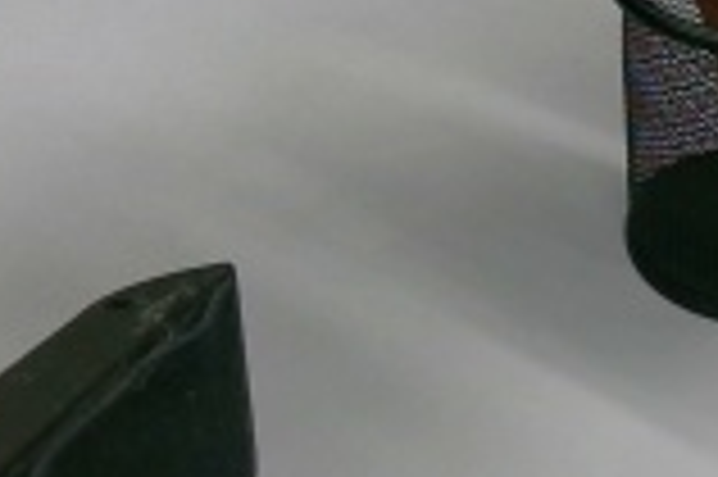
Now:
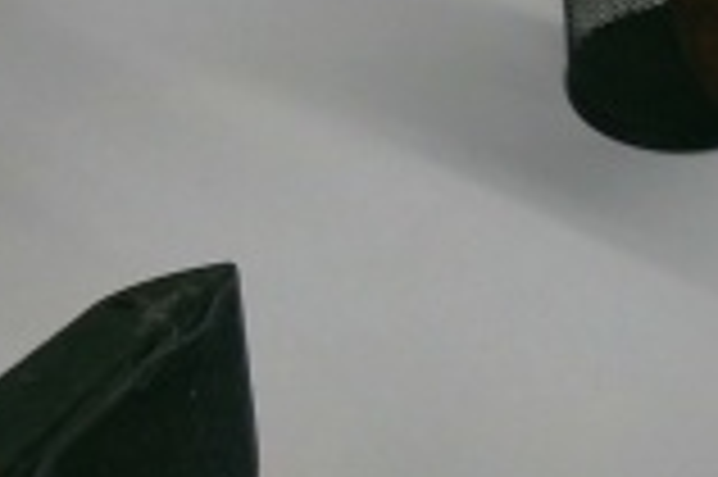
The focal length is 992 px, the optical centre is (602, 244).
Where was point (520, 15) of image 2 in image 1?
[575, 156]
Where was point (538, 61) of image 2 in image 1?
[595, 209]
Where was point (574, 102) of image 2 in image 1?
[635, 258]
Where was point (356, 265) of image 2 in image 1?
[394, 463]
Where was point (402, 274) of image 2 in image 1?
[446, 475]
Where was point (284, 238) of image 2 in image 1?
[312, 426]
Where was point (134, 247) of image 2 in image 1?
hidden
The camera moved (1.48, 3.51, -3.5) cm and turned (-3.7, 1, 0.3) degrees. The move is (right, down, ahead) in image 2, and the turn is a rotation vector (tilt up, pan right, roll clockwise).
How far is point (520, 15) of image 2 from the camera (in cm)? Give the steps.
Same point in image 1: (575, 156)
Lens distortion: small
Without the rotation = (575, 156) rotated by (3.7, -1, -0.3) degrees = (557, 91)
Shift in y = 91 − 15 = 76 px
Pixels from centre = 91 − 244 = -153 px
Depth = (focal length × move down − pixels from centre × move ahead) / shift = (992 × 3.51 − (-153) × (-3.5)) / 76 = (3481.92 − 535.5) / 76 = 2946.42 / 76 = 38.8 cm
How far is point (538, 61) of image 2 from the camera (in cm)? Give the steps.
Same point in image 1: (595, 209)
Lens distortion: small
Without the rotation = (595, 209) rotated by (3.7, -1, -0.3) degrees = (577, 145)
Shift in y = 145 − 61 = 84 px
Pixels from centre = 145 − 244 = -99 px
Depth = (focal length × move down − pixels from centre × move ahead) / shift = (992 × 3.51 − (-99) × (-3.5)) / 84 = (3481.92 − 346.5) / 84 = 3135.42 / 84 = 37.3 cm
